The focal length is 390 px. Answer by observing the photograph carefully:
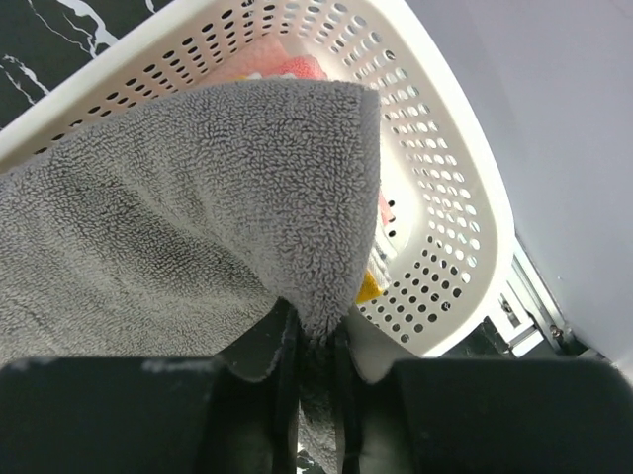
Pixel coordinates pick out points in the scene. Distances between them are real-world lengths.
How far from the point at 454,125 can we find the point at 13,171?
198 millimetres

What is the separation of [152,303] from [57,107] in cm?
10.0

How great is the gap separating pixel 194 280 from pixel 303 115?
79mm

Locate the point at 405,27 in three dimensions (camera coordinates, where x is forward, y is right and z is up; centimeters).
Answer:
(18.3, 4.0, 10.2)

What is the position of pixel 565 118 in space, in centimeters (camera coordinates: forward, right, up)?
(19.8, 12.7, 6.3)

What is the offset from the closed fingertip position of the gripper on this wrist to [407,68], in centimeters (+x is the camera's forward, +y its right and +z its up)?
(5.0, 4.7, 10.9)

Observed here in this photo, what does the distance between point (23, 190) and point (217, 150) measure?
0.254 feet

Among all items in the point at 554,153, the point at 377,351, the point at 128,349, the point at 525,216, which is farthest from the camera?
the point at 525,216

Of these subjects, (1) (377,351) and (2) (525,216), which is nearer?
(1) (377,351)

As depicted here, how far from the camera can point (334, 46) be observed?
0.230m

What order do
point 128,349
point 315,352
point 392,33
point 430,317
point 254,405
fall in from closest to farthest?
point 254,405 < point 315,352 < point 128,349 < point 392,33 < point 430,317

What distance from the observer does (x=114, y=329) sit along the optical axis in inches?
6.14

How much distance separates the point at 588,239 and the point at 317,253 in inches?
9.52

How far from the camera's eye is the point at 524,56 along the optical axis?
192 millimetres

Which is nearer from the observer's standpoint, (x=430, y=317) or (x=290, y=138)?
(x=290, y=138)

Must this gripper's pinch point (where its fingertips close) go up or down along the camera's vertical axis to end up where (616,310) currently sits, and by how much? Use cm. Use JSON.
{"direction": "down", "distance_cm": 3.7}

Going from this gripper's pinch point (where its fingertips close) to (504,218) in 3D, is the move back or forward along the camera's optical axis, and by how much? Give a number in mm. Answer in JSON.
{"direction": "forward", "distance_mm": 74}

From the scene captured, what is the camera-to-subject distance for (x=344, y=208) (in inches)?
4.14

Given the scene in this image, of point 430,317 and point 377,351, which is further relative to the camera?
point 430,317

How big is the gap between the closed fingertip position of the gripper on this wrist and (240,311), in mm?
31

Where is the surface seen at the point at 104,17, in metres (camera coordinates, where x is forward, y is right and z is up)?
(0.236, -0.133, 0.138)

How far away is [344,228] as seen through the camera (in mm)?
105

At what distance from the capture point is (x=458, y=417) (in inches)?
1.23

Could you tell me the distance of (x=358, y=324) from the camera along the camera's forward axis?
0.329 feet

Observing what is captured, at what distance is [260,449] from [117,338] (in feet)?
0.397

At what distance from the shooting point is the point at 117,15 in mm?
237

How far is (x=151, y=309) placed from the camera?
0.155m
